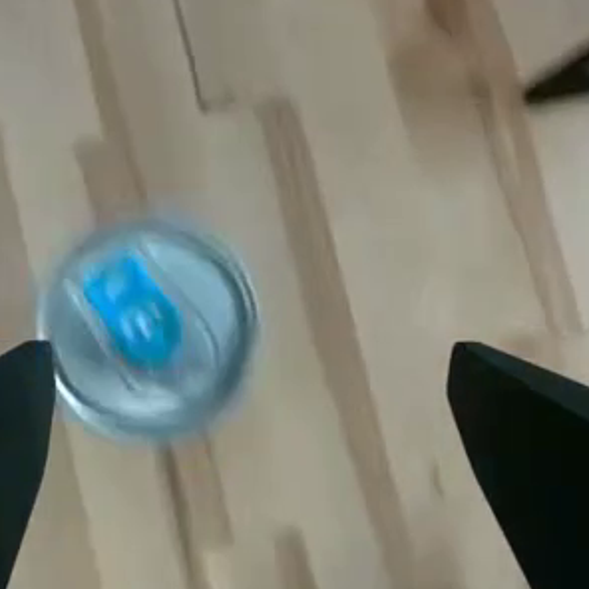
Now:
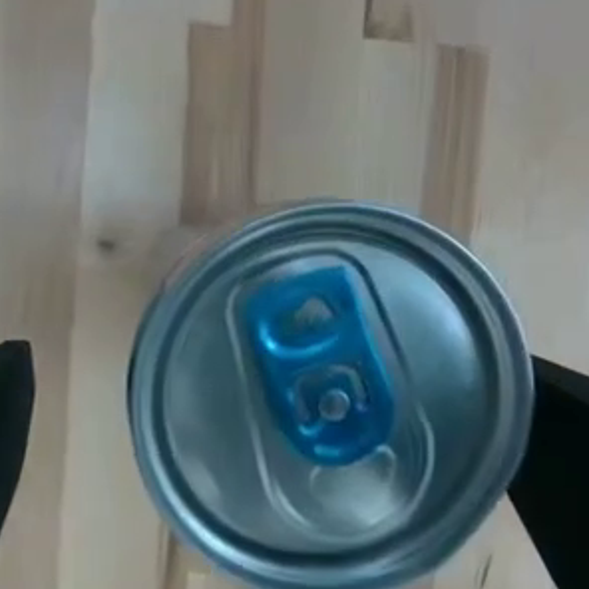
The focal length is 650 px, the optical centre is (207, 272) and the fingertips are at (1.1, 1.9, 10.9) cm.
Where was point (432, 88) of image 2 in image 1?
[262, 134]
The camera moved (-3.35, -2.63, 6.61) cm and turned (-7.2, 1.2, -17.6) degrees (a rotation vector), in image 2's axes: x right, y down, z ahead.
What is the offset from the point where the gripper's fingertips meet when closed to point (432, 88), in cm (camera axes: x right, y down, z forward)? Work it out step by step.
Match in image 1: (262, 134)
Lens distortion: small
With the camera's turn undone = (262, 134) rotated by (7.2, -1.2, 17.6) degrees = (303, 70)
Disparity in x = 303 - 432 = -129 px
Pixels from centre = 303 - 207 = 96 px
Depth = (focal length * move right - pixels from centre * move ahead) / disparity = (650 * (-3.35) - 96 * 6.61) / (-129) = (-2177.5 - 634.56) / (-129) = -2812.06 / (-129) = 21.8 cm
Right of the camera = (x - centre x) * depth / focal length = (432 - 207) * 21.8 / 650 = 7.5 cm
Down from the camera = (y - centre y) * depth / focal length = (88 - 272) * 21.8 / 650 = -6.2 cm
From the fingertips = (right, down, depth) - fingertips = (7.5, -6.2, 21.8) - (1.1, 1.9, 10.9) = (6.4, -8.1, 10.9) cm
Is that point where the fingertips would close? no
